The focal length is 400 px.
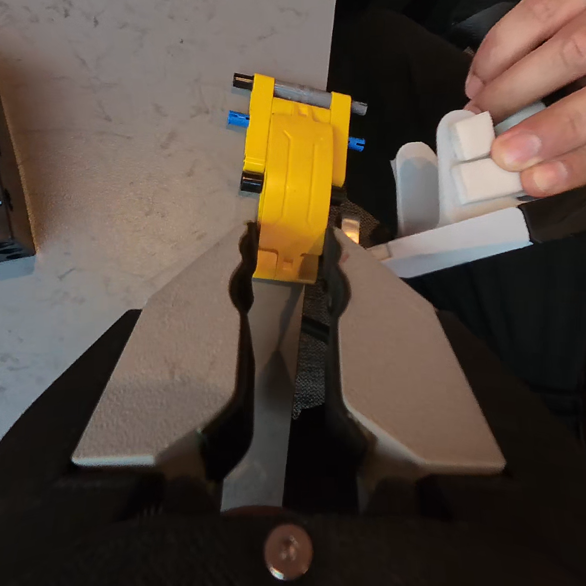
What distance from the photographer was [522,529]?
58 mm

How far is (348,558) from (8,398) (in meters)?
0.117

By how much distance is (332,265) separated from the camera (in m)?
0.117

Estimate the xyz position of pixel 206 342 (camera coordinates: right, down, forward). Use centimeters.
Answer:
(-1.8, 1.0, 8.6)

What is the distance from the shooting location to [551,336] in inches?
13.39

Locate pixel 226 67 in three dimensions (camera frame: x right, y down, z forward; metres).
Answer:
(-0.027, -0.091, 0.156)

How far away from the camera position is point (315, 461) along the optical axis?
0.159 m

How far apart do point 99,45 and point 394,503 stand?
0.167 m

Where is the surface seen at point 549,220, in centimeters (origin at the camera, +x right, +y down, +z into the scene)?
(9.2, -2.7, 14.4)

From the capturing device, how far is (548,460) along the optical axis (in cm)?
6.6

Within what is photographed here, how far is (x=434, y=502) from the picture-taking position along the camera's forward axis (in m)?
0.063

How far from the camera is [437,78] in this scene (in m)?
0.326

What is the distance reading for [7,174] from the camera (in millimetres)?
113

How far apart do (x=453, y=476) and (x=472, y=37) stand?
0.677 ft

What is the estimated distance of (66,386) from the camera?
77 mm

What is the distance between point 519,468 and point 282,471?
100 mm
